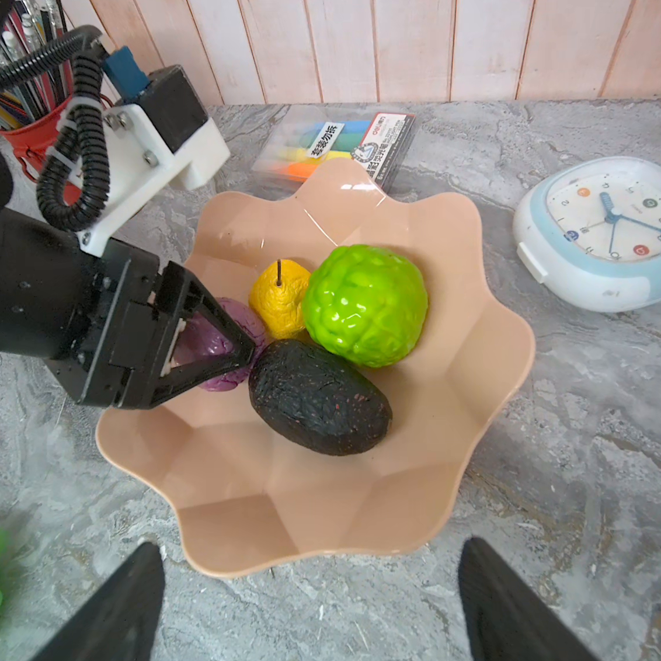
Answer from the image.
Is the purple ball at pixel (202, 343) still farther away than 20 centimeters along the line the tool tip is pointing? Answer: No
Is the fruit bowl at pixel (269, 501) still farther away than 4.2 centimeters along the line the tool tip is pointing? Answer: Yes
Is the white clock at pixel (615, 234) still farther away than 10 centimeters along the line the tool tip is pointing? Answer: Yes
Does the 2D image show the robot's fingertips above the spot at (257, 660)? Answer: Yes.
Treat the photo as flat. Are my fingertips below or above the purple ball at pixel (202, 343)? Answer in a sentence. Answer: The fingertips appear below the purple ball at pixel (202, 343) in the photo.
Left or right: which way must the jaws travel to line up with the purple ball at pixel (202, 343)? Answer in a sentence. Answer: To center on the purple ball at pixel (202, 343), the arm must translate left.
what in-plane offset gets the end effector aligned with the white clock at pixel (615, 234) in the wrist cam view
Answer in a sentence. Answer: Centering the claw on the white clock at pixel (615, 234) means moving it 19.4 centimeters to the right and 3.2 centimeters up.
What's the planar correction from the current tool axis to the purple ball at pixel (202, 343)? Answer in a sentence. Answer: To line the gripper up with the purple ball at pixel (202, 343) in its own frame, it should move 5.9 centimeters to the left and 2.1 centimeters down.
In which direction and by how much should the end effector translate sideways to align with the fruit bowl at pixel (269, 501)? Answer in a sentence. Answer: For the fingers to line up with the fruit bowl at pixel (269, 501), the hand should shift 1.9 centimeters to the left.
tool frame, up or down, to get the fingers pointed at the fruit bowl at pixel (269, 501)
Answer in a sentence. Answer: To aim directly at the fruit bowl at pixel (269, 501), the end effector must shift, in its own frame, down.
